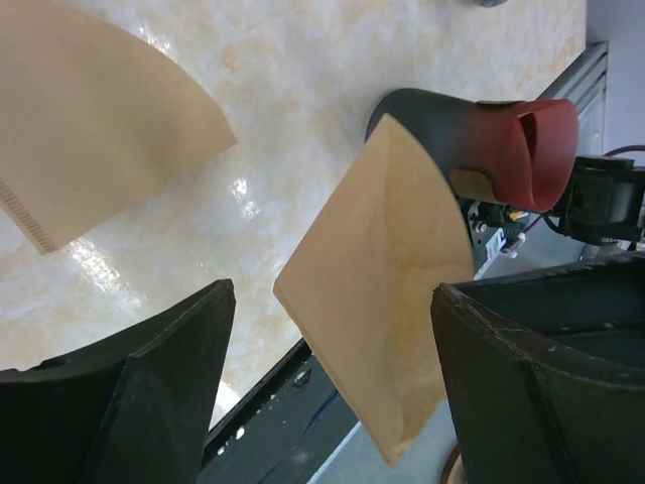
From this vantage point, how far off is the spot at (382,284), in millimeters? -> 162 millimeters
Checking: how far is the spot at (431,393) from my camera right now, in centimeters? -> 15.8 centimeters
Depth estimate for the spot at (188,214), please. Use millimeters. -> 238 millimeters
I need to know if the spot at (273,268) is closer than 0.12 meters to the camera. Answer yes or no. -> No
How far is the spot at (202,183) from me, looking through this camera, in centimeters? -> 23.9 centimeters
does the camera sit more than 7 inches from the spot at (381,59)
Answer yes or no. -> Yes
